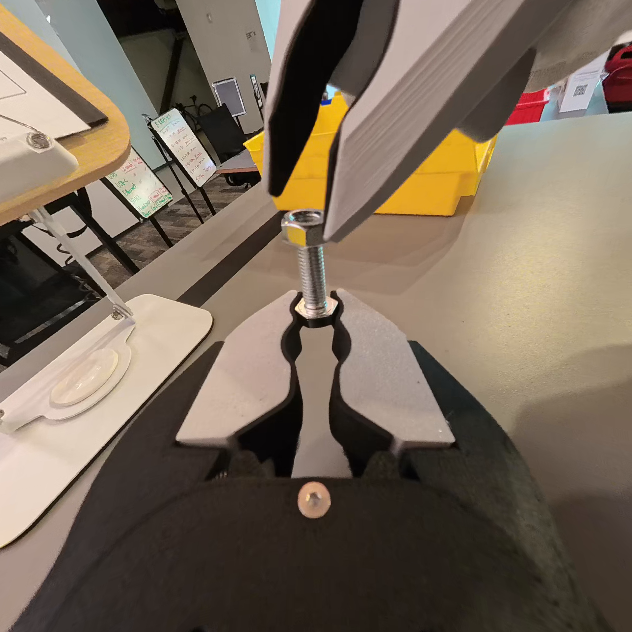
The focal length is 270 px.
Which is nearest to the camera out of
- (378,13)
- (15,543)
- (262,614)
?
(262,614)

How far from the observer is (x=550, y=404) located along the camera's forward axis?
0.16 meters

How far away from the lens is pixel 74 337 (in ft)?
1.07

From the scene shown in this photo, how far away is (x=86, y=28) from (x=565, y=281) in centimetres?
839.1

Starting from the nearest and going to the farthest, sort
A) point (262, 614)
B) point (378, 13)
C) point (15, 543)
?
point (262, 614), point (378, 13), point (15, 543)

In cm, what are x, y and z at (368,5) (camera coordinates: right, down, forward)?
(1.5, -9.0, 7.7)

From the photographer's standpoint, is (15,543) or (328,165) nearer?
(328,165)

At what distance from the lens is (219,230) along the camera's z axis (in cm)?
44.7

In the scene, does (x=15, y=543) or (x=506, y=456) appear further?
(x=15, y=543)

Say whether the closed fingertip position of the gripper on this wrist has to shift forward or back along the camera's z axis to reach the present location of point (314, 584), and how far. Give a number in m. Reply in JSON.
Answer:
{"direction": "back", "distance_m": 0.103}

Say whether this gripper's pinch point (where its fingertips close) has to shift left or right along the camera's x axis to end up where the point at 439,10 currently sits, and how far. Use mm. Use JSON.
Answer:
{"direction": "right", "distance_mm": 22}

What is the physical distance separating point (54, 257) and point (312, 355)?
434.8 cm

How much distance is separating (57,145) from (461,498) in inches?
10.71

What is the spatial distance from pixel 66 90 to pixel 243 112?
139.02 inches

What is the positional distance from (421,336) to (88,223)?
74.68 inches

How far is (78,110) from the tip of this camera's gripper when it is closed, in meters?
0.24

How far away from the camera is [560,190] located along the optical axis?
0.30 m

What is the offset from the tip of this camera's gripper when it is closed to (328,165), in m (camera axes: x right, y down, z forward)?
(0.003, -0.028, -0.074)

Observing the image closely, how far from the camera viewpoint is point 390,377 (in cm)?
7.9

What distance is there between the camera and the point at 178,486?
5.4 cm

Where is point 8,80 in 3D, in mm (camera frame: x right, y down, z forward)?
(-215, -165, 185)

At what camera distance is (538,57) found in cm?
7.1

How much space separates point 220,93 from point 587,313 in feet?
12.39

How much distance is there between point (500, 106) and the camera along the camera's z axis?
2.96 inches

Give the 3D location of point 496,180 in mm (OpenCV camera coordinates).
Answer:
(234, -176, 344)

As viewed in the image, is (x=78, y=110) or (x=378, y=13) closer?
(x=378, y=13)

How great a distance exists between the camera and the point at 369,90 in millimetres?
56
